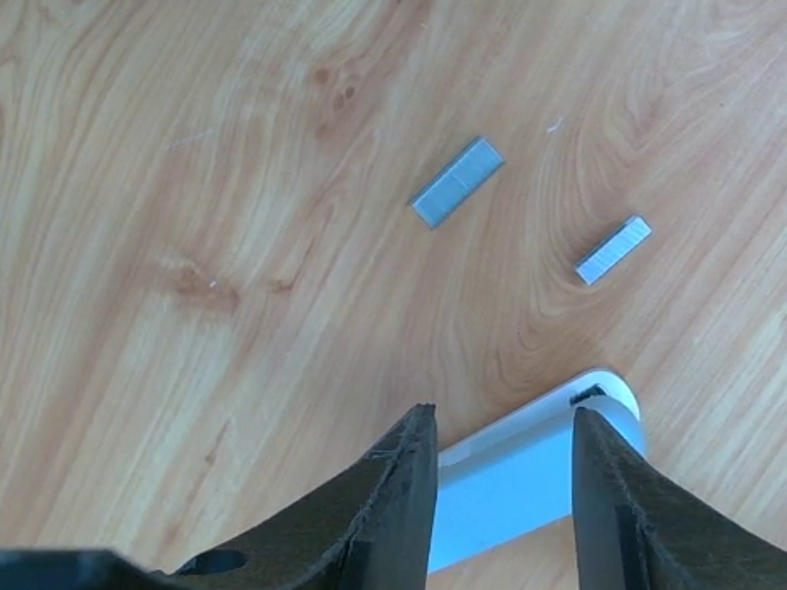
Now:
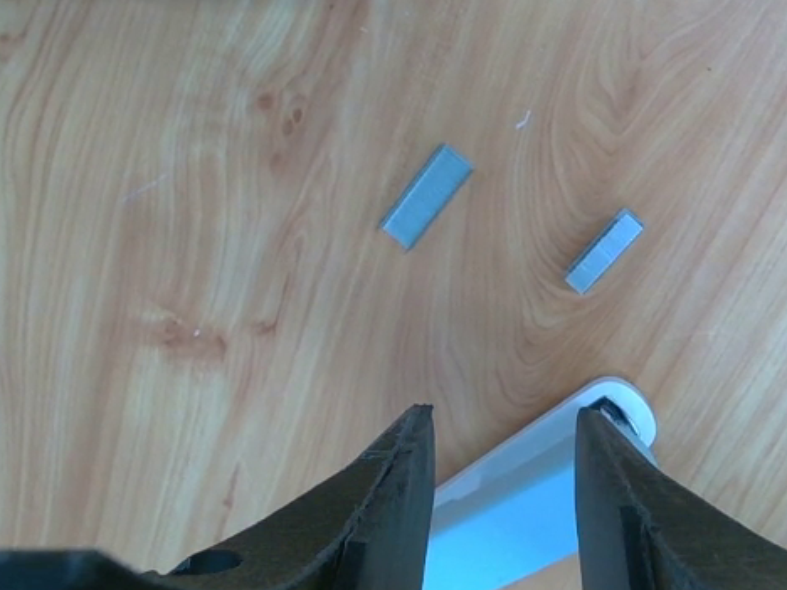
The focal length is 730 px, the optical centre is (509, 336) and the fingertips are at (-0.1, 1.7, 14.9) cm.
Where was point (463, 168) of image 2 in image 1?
[494, 161]
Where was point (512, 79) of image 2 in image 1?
[550, 89]
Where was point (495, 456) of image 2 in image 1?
[485, 434]
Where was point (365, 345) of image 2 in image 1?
[376, 315]
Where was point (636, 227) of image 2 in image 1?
[645, 230]
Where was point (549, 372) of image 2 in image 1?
[546, 359]
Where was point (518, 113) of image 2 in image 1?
[551, 119]
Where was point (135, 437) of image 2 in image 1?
[127, 382]
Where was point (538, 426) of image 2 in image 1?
[530, 408]
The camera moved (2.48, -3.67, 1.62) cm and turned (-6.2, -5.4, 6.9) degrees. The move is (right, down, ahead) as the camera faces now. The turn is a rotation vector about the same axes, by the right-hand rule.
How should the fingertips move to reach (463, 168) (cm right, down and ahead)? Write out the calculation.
In image 1: (494, 161)
Lens distortion: small
With the camera's turn undone = (494, 161) rotated by (6.2, 5.4, -6.9) degrees = (537, 74)
Parallax in y = 74 − 168 = -94 px
Pixels from centre = 74 − 336 = -262 px
Depth = (focal length × move down − pixels from centre × move ahead) / parallax = (730 × (-3.67) − (-262) × 1.62) / (-94) = (-2679.1 − (-424.44)) / (-94) = -2254.66 / (-94) = 24.0 cm
Right of the camera = (x − centre x) × depth / focal length = (463 − 509) × 24.0 / 730 = -1.5 cm
Down from the camera = (y − centre y) × depth / focal length = (168 − 336) × 24.0 / 730 = -5.5 cm
From the fingertips = (right, down, depth) − fingertips = (-1.5, -5.5, 24.0) − (-0.1, 1.7, 14.9) = (-1.4, -7.2, 9.1) cm
Between the fingers? no
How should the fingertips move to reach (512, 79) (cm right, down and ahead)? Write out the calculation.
In image 1: (550, 89)
Lens distortion: small
With the camera's turn undone = (550, 89) rotated by (6.2, 5.4, -6.9) degrees = (586, -13)
Parallax in y = -13 − 79 = -92 px
Pixels from centre = -13 − 336 = -349 px
Depth = (focal length × move down − pixels from centre × move ahead) / parallax = (730 × (-3.67) − (-349) × 1.62) / (-92) = (-2679.1 − (-565.38)) / (-92) = -2113.72 / (-92) = 23.0 cm
Right of the camera = (x − centre x) × depth / focal length = (512 − 509) × 23.0 / 730 = 0.1 cm
Down from the camera = (y − centre y) × depth / focal length = (79 − 336) × 23.0 / 730 = -8.1 cm
From the fingertips = (right, down, depth) − fingertips = (0.1, -8.1, 23.0) − (-0.1, 1.7, 14.9) = (0.2, -9.8, 8.1) cm
Between the fingers? no
